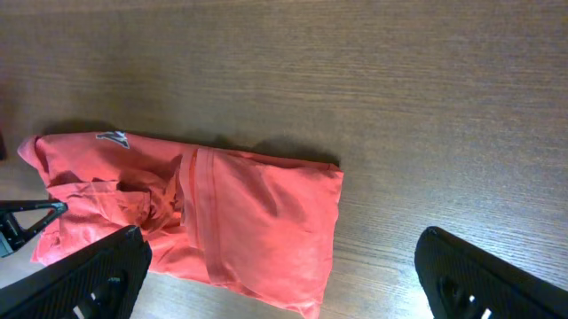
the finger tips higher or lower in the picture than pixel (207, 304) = higher
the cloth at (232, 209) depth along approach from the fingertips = 19 cm
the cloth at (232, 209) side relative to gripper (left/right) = left
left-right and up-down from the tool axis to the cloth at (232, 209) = left by 6 cm / down by 11 cm
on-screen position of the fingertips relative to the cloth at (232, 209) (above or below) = below
